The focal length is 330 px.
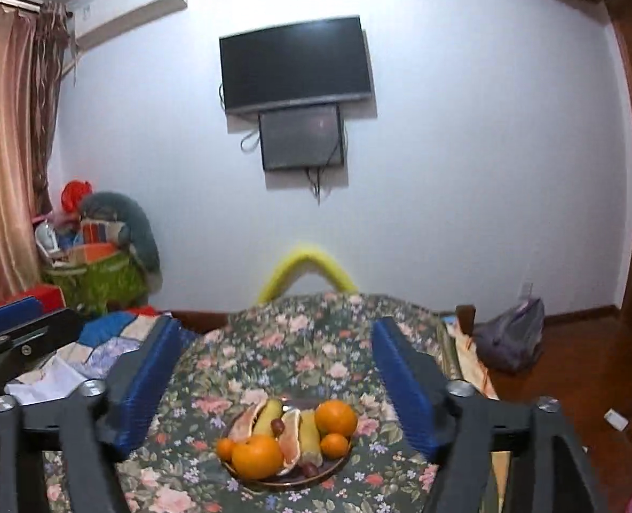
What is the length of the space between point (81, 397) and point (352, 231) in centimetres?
162.3

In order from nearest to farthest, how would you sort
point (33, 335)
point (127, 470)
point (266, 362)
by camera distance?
point (33, 335) → point (127, 470) → point (266, 362)

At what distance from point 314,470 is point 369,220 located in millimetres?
1369

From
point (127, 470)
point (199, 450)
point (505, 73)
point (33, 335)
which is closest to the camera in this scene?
point (33, 335)

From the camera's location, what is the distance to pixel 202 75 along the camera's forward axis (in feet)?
4.993

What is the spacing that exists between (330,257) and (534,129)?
1.330 meters

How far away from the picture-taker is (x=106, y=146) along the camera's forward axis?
168.5cm

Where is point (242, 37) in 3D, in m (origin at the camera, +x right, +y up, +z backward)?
(-0.342, 1.112, -1.375)

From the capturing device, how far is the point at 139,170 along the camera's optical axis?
1700 mm

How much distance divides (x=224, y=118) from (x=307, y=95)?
46.6 cm

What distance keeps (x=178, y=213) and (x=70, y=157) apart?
100.0cm

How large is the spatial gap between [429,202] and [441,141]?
1.032 feet

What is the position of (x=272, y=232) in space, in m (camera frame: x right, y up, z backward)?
(-0.225, 0.126, -1.705)

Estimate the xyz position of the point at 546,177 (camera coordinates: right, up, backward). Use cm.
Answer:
(128.1, 40.4, -144.7)

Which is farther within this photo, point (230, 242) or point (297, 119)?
point (230, 242)

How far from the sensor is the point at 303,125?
1467 mm

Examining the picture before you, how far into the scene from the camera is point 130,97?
5.219 feet

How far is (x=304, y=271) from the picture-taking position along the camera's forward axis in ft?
5.645

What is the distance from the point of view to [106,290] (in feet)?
4.879

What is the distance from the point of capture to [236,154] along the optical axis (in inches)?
63.83

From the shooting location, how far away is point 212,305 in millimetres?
1857

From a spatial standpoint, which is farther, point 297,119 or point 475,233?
point 475,233

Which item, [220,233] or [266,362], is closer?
[266,362]
